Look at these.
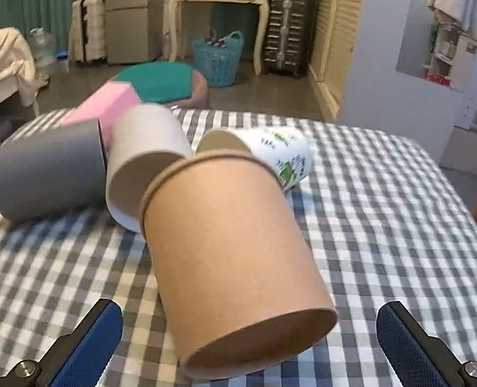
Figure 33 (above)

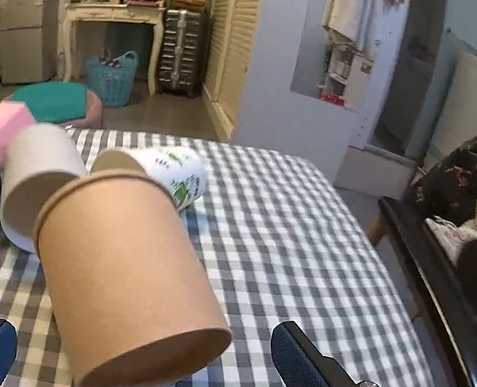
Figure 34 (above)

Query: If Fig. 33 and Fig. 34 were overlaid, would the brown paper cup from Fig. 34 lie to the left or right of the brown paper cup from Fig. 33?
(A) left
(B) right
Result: A
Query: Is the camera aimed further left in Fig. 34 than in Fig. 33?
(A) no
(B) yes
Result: A
